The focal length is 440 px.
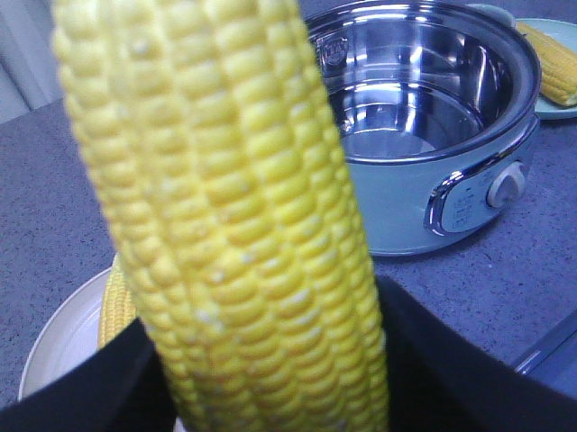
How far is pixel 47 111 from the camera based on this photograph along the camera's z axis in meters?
0.66

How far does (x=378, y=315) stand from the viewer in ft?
0.30

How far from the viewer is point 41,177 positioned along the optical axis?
0.54 metres

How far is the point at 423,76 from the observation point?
46.5cm

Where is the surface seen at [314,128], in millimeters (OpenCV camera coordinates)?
(6, -12, 75)

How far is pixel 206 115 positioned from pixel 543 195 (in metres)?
0.45

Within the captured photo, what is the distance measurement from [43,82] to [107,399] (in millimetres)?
723

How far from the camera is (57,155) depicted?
0.57 meters

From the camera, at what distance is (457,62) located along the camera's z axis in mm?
431

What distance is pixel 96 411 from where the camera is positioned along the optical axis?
0.212ft

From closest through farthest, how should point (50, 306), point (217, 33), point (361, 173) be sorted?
point (217, 33) → point (361, 173) → point (50, 306)

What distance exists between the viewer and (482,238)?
40.6 centimetres

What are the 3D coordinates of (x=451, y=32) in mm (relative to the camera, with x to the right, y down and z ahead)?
(165, -158, 425)

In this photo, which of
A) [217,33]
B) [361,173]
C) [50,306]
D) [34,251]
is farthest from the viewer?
[34,251]

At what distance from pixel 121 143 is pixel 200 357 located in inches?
1.54

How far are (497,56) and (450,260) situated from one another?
0.594 feet

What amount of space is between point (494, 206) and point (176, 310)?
1.116 ft

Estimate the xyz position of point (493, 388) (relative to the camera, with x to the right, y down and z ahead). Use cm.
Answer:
(3.2, 2.8, 6.7)

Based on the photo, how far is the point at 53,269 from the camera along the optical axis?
0.46 meters

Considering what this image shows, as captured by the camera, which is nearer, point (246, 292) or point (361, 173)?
point (246, 292)

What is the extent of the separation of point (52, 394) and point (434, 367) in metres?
0.06

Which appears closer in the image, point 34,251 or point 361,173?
point 361,173

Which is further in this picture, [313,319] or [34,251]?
[34,251]
